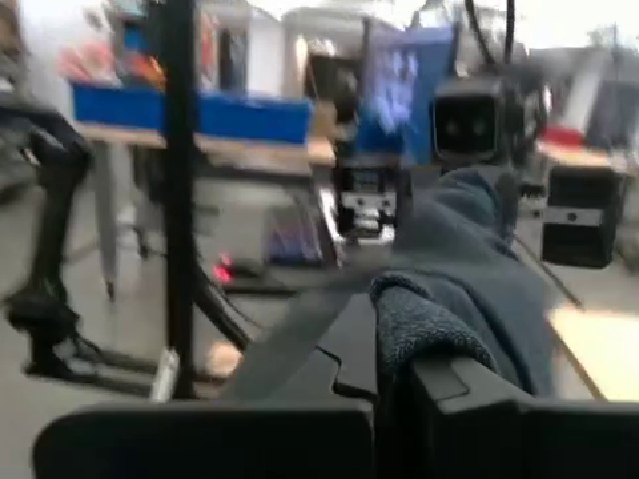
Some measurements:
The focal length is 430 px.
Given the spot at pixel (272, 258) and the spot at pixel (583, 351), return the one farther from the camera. the spot at pixel (272, 258)
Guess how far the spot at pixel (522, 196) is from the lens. 29.4 centimeters
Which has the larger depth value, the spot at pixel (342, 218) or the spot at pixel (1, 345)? the spot at pixel (1, 345)
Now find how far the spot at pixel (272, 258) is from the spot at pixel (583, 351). 78.2 centimeters
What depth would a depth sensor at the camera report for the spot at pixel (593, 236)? 27.6 centimeters
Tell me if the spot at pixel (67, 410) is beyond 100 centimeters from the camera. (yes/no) yes
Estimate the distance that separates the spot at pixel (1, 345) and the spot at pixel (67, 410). 66.8 centimeters
